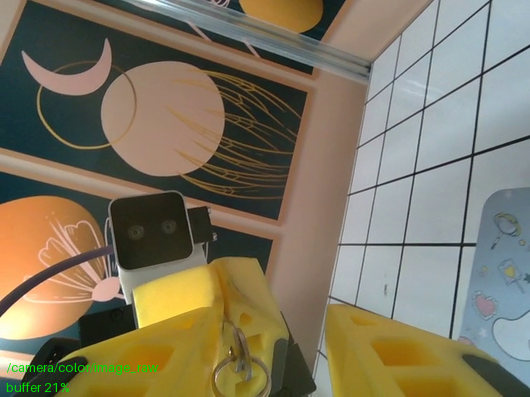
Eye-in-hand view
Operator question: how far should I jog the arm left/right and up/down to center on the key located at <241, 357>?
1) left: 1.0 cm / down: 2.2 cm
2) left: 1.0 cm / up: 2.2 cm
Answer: 1
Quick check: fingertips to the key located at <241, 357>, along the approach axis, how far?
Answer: 0.5 cm
